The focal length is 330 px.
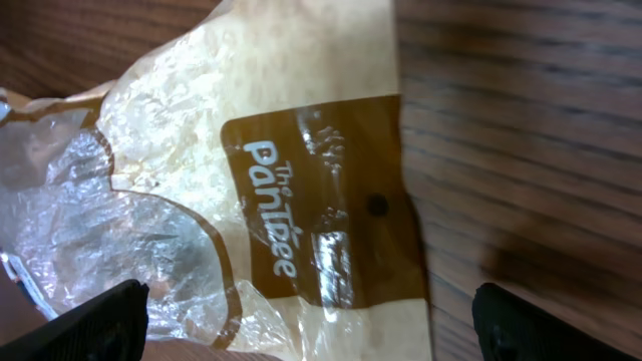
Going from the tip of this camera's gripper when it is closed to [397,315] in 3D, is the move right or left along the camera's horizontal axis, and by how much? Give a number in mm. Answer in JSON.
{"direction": "right", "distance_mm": 29}

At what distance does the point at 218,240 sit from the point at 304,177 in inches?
1.85

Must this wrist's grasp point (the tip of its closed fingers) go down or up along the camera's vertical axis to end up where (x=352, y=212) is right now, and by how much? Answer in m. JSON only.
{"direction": "up", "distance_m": 0.024}

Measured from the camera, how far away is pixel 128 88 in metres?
0.12

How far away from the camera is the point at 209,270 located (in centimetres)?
13.1

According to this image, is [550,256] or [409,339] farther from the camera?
[409,339]

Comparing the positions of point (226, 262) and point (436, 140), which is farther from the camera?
point (226, 262)

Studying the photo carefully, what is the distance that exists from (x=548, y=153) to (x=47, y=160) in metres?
0.19

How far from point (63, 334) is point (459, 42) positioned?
11.7cm

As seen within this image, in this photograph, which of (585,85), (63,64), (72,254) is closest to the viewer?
(585,85)

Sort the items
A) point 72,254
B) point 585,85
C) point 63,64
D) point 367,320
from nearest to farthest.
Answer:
point 585,85 → point 367,320 → point 72,254 → point 63,64

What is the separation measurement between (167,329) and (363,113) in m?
0.12

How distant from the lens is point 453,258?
0.11 metres

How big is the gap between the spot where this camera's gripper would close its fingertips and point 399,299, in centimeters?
3.5

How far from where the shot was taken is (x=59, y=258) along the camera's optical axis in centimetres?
14.3

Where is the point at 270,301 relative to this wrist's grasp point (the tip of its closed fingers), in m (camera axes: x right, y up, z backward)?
(-0.019, -0.013, -0.033)

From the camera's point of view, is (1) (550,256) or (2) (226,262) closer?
(1) (550,256)

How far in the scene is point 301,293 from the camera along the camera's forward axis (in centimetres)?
12.2

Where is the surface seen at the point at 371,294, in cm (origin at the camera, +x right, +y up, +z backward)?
(1.9, -4.0, -11.3)

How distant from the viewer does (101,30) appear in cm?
15.2

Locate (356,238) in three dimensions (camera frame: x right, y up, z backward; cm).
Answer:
(1.3, -2.0, -10.9)

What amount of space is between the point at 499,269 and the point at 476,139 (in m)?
0.04

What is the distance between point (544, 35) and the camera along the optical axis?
0.08 m

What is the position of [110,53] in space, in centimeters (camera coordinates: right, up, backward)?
(-9.8, 6.0, -15.3)

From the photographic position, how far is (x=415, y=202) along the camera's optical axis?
109 millimetres

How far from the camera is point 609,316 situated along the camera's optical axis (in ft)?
0.31

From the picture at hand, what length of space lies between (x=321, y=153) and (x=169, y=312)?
98 mm
